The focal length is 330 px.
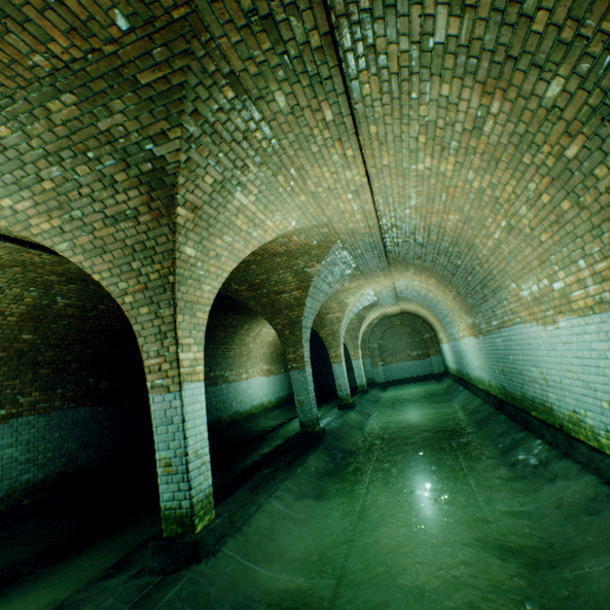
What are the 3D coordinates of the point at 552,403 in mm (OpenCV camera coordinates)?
(3783, 1500, 4993)

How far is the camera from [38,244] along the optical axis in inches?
202

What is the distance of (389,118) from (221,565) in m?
5.15

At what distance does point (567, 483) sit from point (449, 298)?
23.5ft

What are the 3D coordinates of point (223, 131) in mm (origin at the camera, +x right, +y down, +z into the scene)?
(-823, -1766, 3311)

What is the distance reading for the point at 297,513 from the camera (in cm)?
489

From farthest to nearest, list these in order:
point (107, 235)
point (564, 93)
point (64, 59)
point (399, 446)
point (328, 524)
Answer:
1. point (399, 446)
2. point (328, 524)
3. point (107, 235)
4. point (64, 59)
5. point (564, 93)

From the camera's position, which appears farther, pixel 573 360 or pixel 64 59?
pixel 573 360

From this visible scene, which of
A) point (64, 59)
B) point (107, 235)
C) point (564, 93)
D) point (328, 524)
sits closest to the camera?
point (564, 93)

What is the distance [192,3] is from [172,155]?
126 cm

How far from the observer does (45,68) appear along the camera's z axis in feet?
8.34

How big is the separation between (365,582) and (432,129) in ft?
16.1

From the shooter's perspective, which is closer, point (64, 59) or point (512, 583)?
point (64, 59)

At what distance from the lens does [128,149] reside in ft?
10.4

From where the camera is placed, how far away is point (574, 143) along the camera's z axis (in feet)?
8.38

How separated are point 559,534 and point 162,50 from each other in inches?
226

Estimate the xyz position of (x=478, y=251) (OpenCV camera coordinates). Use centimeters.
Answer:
(307, -95, 575)

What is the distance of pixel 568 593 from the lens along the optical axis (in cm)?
268

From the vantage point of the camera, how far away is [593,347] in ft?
11.5

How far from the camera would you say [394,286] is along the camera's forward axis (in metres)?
13.1

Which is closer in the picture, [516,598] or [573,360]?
[516,598]

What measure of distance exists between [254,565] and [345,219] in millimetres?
5085

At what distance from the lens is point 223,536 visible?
4030mm
